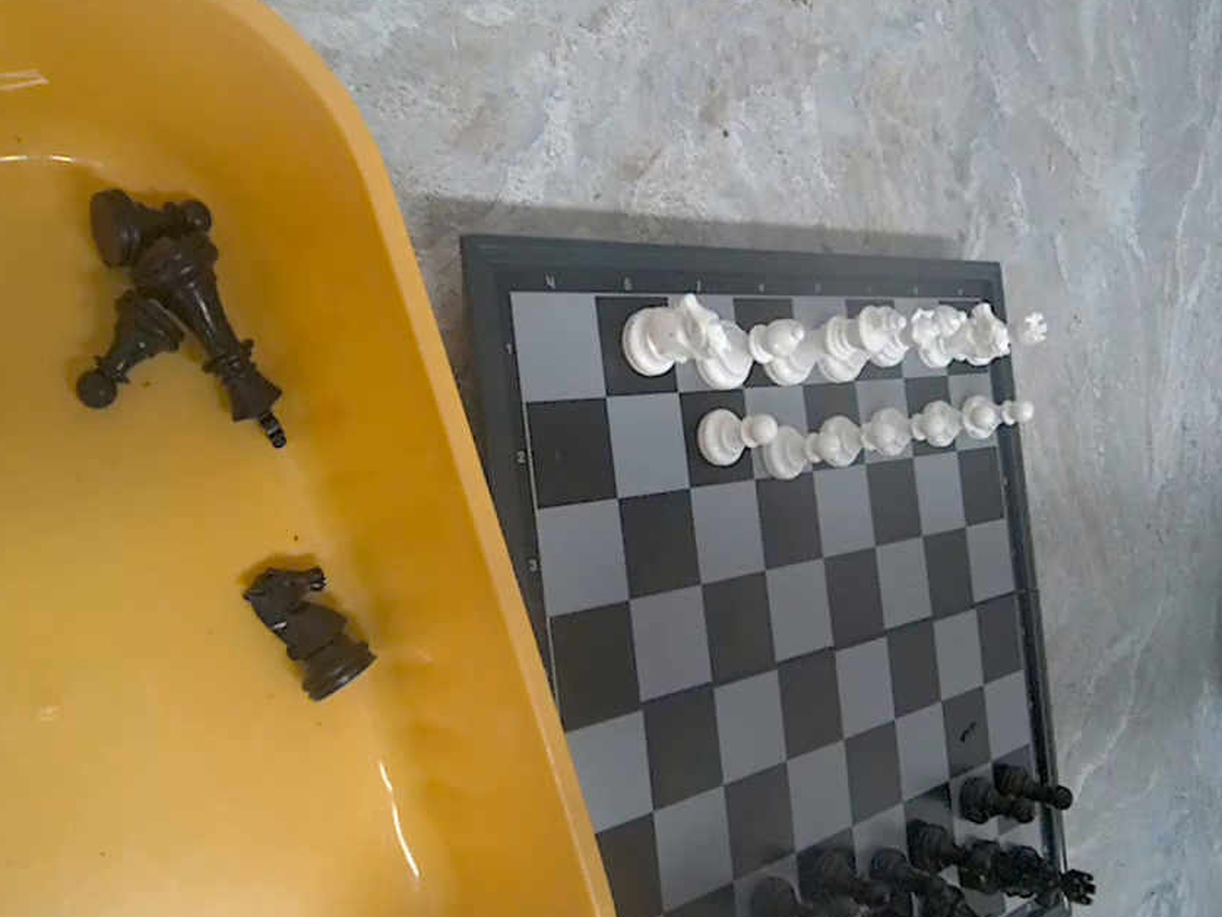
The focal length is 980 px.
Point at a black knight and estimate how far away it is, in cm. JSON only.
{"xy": [310, 629], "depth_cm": 23.3}
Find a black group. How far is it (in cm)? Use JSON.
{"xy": [934, 889], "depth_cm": 34.5}
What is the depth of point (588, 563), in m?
0.27
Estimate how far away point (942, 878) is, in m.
0.35
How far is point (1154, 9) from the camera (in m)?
0.55
